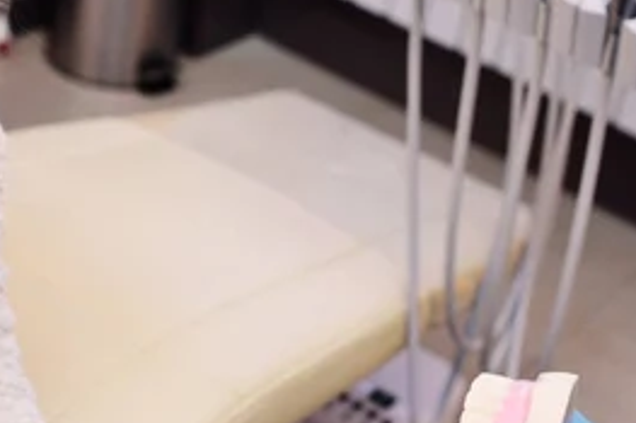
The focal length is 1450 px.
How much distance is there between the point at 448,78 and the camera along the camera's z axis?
2.88 metres

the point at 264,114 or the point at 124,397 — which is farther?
the point at 264,114

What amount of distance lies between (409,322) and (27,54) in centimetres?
138

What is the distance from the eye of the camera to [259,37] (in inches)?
123

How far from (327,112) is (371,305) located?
0.53 m

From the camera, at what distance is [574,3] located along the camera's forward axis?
1472 millimetres

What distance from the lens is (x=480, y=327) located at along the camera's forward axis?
187 cm

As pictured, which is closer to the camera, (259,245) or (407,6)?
(259,245)

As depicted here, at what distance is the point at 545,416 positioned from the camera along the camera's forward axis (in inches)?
39.4

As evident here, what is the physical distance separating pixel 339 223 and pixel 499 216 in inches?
8.2

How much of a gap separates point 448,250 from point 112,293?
0.42 metres

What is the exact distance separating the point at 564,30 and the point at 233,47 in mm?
1644

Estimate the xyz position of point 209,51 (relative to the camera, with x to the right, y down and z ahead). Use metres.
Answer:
(-0.23, -0.34, 3.04)

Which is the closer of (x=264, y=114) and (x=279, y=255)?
(x=279, y=255)

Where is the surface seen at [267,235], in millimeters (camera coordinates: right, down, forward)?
(-63, 30, 1802)

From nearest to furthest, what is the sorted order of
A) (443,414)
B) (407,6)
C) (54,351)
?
(54,351), (443,414), (407,6)

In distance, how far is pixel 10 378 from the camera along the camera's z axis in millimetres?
1279

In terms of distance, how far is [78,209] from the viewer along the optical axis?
1.77 metres

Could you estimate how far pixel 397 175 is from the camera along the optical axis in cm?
207

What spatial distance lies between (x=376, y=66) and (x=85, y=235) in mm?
1353

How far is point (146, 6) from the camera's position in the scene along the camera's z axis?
2.77 m

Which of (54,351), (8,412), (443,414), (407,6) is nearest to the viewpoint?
(8,412)

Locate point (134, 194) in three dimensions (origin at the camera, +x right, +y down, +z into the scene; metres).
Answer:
(-0.23, -0.02, 1.82)
